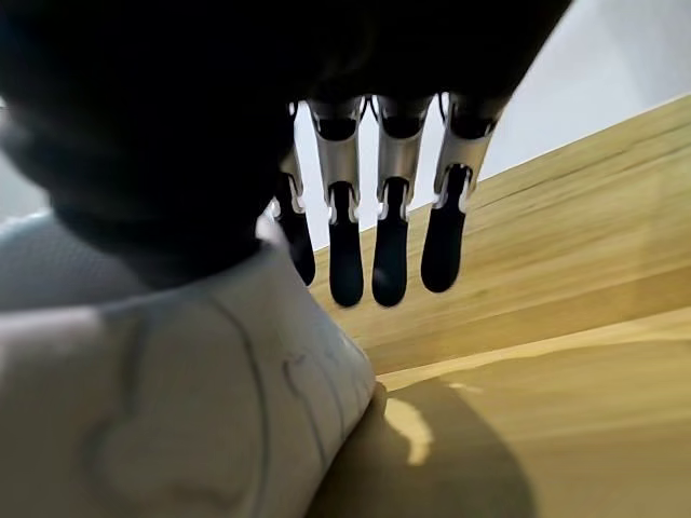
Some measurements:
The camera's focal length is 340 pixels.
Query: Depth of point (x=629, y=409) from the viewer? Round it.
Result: 3 in
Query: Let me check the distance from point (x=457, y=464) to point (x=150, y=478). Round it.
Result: 2 in
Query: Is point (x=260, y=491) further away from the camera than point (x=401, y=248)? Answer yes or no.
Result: no
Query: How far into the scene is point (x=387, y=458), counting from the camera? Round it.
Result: 3 in
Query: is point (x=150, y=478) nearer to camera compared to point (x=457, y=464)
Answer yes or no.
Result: yes
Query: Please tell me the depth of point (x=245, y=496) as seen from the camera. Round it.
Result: 2 in
